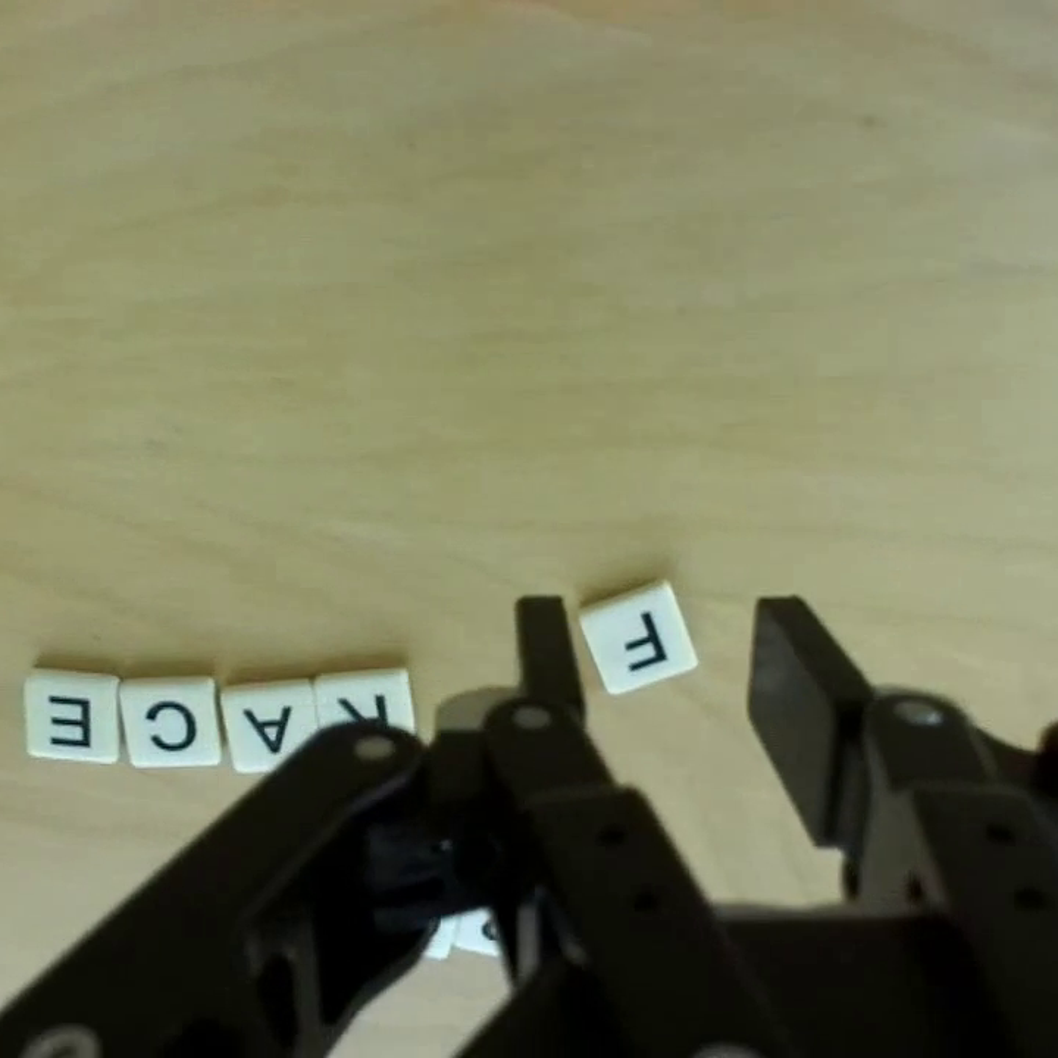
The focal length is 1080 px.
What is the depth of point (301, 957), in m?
0.099
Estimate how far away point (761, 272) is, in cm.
18.9
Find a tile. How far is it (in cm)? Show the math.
Position in the image: (637, 637)
Edge pixels: (622, 596), (653, 682)
Size in the image = √((653 - 622)² + (682 - 596)²) = 91 px
Real size ≈ 1.9 cm
Depth = focal length × real size / size in the image = 1080 × 1.9 / 91 = 22.5 cm
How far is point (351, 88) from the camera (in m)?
0.180
